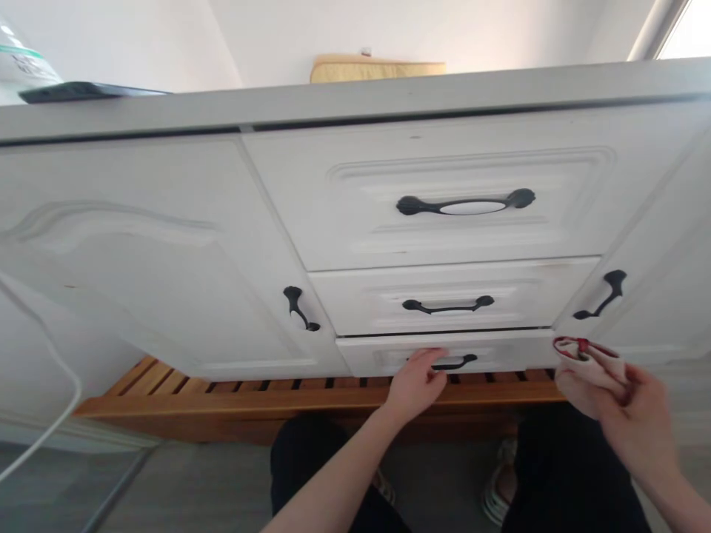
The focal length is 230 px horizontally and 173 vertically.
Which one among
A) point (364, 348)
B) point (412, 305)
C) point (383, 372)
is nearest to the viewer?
point (412, 305)

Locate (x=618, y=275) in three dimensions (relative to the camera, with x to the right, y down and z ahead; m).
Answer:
(0.370, 0.017, 0.268)

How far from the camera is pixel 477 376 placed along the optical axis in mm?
568

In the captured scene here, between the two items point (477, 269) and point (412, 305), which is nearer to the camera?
point (477, 269)

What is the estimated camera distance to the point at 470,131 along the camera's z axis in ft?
0.570

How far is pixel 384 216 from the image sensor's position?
24.1 centimetres

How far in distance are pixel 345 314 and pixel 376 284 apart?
0.349ft

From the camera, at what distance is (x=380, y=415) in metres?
0.339

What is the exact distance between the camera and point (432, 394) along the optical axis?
34.1 centimetres

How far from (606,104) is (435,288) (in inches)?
11.32

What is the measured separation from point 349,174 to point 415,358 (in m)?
0.381

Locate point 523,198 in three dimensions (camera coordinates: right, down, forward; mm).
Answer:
(165, -88, 199)

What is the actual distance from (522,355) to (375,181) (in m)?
0.520

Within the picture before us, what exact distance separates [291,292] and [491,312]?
32.0cm

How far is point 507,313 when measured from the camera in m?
0.357

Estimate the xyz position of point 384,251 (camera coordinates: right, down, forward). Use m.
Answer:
(0.038, -0.026, 0.279)

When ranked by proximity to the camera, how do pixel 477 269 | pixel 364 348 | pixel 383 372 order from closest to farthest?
pixel 477 269, pixel 364 348, pixel 383 372

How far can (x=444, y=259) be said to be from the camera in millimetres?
283

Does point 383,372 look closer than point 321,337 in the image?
No

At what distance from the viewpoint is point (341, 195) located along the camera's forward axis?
0.233 m

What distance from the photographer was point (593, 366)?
0.801ft

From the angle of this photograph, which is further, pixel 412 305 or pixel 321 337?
pixel 321 337

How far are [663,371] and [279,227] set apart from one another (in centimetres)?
104.2
